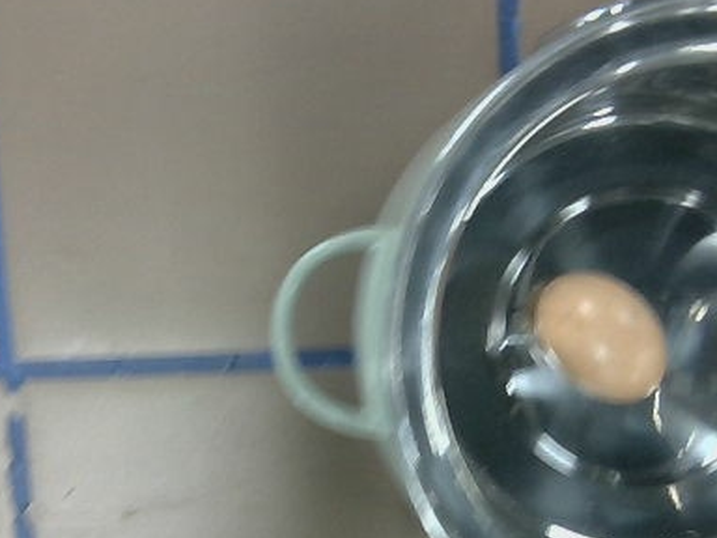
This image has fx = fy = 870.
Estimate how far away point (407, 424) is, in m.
0.289
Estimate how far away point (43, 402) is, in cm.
41.1
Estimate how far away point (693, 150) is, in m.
0.359
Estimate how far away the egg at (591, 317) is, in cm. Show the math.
Physical size ≈ 5.9 cm
Edges: (559, 277), (650, 393)
Size in the image = √((650 − 559)² + (393 − 277)²) = 147 px
Distance from the camera = focal length × physical size ÷ size in the image = 870 × 5.9 ÷ 147 = 34.9 cm
